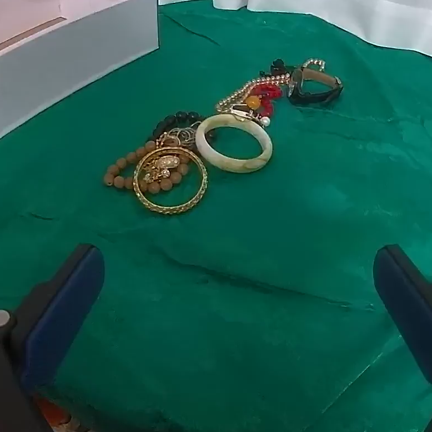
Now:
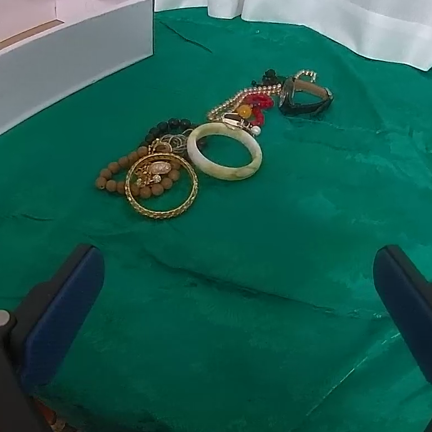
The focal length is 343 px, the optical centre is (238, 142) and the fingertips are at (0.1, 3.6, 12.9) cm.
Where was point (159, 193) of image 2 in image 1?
[168, 188]
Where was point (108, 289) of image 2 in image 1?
[114, 287]
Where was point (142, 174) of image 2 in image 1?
[151, 169]
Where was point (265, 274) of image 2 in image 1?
[278, 268]
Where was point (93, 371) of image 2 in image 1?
[103, 370]
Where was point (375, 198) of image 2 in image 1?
[388, 188]
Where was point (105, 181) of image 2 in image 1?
[112, 178]
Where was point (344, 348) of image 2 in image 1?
[360, 343]
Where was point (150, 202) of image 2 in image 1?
[159, 198]
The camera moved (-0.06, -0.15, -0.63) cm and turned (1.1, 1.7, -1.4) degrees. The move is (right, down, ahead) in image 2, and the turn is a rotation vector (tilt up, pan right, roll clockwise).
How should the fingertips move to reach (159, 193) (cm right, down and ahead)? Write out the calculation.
In image 1: (168, 188)
Lens distortion: small
Without the rotation = (168, 188) rotated by (-1.1, -1.7, 1.4) degrees = (156, 193)
Shift in x = 156 − 159 = -3 px, too small to triangulate
Depth by eye ≈ 31.0 cm
Right of the camera ≈ -7.3 cm
Down from the camera ≈ 4.7 cm
From the fingertips = (right, down, depth) − fingertips = (-7.3, 4.7, 31.0) − (0.1, 3.6, 12.9) = (-7.4, 1.1, 18.1) cm
Between the fingers? no
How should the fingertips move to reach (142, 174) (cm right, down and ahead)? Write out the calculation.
In image 1: (151, 169)
Lens distortion: small
Without the rotation = (151, 169) rotated by (-1.1, -1.7, 1.4) degrees = (139, 174)
Shift in x = 139 − 142 = -3 px, too small to triangulate
Depth by eye ≈ 31.4 cm
Right of the camera ≈ -9.0 cm
Down from the camera ≈ 3.0 cm
From the fingertips = (right, down, depth) − fingertips = (-9.0, 3.0, 31.4) − (0.1, 3.6, 12.9) = (-9.1, -0.6, 18.5) cm
Between the fingers? no
